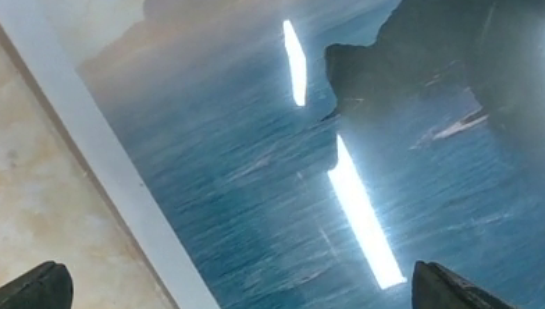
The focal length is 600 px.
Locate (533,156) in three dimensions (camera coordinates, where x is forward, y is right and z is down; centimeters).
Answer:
(26.0, 11.0, 0.1)

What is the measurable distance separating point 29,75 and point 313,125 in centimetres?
12.0

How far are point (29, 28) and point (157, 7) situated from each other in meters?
0.053

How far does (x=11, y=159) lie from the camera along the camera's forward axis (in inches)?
10.01

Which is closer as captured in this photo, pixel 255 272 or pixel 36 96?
pixel 36 96

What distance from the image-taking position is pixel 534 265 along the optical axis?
0.891 ft

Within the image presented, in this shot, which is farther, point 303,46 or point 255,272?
point 255,272

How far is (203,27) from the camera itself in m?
0.243

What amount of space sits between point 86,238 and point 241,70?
0.334ft

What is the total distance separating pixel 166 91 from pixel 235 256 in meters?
0.079

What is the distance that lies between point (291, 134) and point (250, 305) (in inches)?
3.20

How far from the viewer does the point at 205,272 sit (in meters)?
0.267

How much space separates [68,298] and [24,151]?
0.124 meters

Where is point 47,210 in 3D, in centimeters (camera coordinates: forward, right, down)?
(26.0, -10.0, 2.5)

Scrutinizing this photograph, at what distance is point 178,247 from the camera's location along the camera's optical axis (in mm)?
265

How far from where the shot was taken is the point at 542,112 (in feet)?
0.840

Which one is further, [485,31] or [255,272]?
[255,272]

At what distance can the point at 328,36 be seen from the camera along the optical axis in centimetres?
24.6

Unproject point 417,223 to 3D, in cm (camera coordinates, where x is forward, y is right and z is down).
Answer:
(26.5, 6.3, 3.0)

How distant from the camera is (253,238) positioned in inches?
10.41

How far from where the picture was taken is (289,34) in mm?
245
